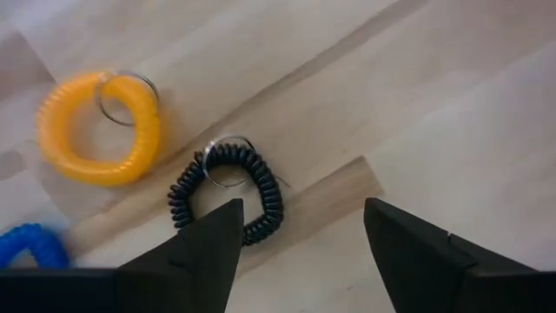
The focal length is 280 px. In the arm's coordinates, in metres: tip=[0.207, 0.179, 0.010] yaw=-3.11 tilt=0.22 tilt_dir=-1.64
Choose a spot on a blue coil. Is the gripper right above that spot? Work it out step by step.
Blue coil: pixel (28, 236)
Spot straight below the gripper: (300, 192)
Error right in the picture ≈ -0.125 m
Error up in the picture ≈ -0.018 m
Picture right, in the arm's axes = (cos(yaw), sin(yaw)) = (cos(-3.11), sin(-3.11)) = (-1.000, -0.032)
Picture up, in the arm's axes = (-sin(yaw), cos(yaw)) = (0.032, -1.000)
Move = error right × picture right + error up × picture up = -0.125 × (-1.000, -0.032) + (-0.018) × (0.032, -1.000) = (0.124, 0.022) m
Target = tip + move = (0.207, 0.179) + (0.124, 0.022) = (0.331, 0.201) m
Length of the move = √(0.124² + 0.022²) = 0.126 m
Lined up (within 0.02 m)? 0.126 ≥ 0.02, so no
